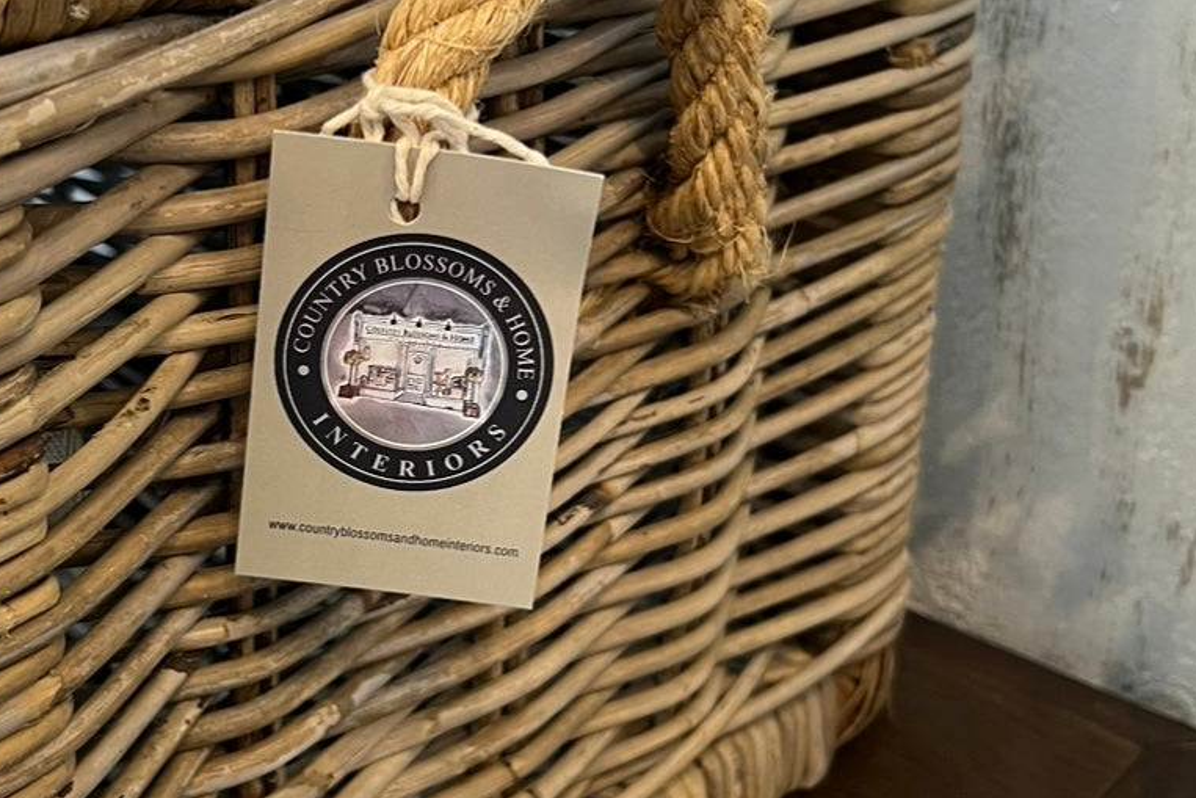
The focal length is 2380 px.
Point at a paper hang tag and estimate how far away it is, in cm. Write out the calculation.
Position in the image: (411, 369)
Opposite edges: (380, 588), (447, 152)
Size in pixels = sqrt((447 - 380)^2 + (588 - 152)^2) = 441 px
Physical size ≈ 8.5 cm
Distance = focal length * physical size / size in pixels = 2380 * 8.5 / 441 = 45.9 cm
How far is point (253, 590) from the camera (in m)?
0.478
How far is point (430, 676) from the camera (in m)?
0.518
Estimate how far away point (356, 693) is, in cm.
50.5
